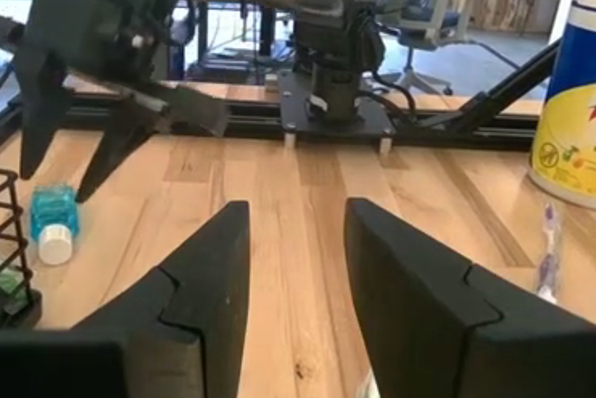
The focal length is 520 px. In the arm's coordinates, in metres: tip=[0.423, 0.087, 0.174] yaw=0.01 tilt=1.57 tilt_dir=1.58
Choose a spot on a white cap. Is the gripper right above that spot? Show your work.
White cap: pixel (55, 236)
Going straight down, the gripper lands: below the image
Gap right in the image: about -0.151 m
Gap up in the image: about 0.228 m
Image right, in the arm's axes = (cos(yaw), sin(yaw)) = (cos(0.01), sin(0.01)) = (1.000, 0.010)
Image up, in the arm's axes = (-sin(yaw), cos(yaw)) = (-0.010, 1.000)
Move = gap right * image right + gap up * image up = -0.151 * (1.000, 0.010) + 0.228 * (-0.010, 1.000) = (-0.153, 0.226) m
Goal = tip + move = (0.423, 0.087) + (-0.153, 0.226) = (0.270, 0.313) m
Length of the move = sqrt((-0.153)^2 + 0.226^2) = 0.273 m
Lined up (within 0.02 m)? 0.273 >= 0.02, so no
